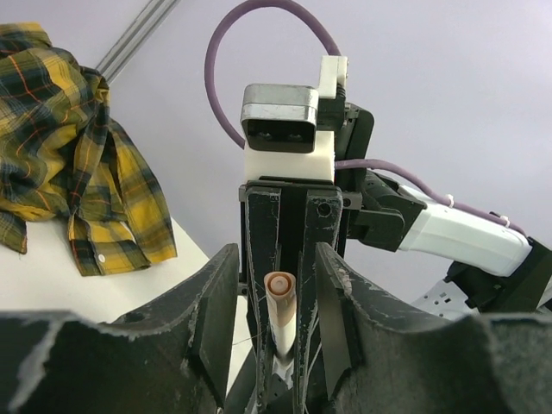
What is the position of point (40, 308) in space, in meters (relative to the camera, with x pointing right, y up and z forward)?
(-0.258, -0.109, 0.357)

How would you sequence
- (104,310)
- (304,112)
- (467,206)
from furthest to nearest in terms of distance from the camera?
(104,310)
(467,206)
(304,112)

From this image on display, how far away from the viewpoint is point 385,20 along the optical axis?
701mm

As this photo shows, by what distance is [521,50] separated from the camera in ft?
2.18

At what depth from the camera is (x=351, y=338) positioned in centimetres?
7.1

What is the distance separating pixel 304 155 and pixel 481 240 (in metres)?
0.27

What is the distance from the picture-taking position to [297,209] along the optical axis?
0.676 ft

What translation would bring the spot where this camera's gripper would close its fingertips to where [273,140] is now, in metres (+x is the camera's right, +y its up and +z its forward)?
(-0.002, 0.057, 0.045)

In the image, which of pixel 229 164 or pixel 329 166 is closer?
pixel 329 166

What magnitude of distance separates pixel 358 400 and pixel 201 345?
37mm

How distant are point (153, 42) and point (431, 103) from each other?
2.120ft

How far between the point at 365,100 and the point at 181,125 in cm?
42.6

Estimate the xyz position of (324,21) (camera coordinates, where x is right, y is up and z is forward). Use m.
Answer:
(0.094, 0.399, 0.720)

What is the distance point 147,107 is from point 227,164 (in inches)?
9.43

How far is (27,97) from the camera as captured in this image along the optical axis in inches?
15.49

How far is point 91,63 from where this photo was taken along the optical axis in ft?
2.54

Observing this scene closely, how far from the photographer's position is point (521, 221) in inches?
27.66

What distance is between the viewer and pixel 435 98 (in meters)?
0.70

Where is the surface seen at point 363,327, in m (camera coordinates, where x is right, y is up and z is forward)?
(0.016, -0.023, 0.064)

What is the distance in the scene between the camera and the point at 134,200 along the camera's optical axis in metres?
0.59

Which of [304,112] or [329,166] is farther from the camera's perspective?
[329,166]

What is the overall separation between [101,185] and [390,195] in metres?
0.47

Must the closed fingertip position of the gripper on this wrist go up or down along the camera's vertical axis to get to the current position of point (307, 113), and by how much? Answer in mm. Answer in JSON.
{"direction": "up", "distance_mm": 68}

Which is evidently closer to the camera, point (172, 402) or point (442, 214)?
point (172, 402)

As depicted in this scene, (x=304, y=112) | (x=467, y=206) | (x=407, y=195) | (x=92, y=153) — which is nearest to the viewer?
(x=304, y=112)

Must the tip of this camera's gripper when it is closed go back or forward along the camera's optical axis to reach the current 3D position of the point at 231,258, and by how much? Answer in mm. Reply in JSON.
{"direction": "back", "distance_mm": 26}

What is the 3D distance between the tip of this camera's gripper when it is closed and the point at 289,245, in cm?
6.3
